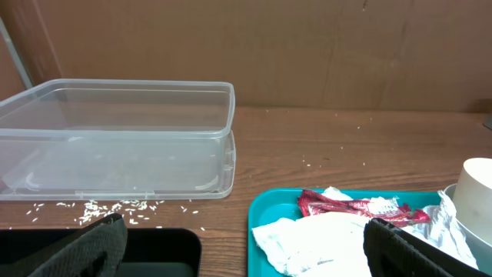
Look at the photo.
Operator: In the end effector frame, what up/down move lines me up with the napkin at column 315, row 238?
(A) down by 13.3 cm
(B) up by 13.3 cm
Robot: (A)
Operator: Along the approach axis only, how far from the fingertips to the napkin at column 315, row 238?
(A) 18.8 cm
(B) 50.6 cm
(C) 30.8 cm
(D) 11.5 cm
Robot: (D)
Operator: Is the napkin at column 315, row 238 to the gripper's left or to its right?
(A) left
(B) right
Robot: (B)
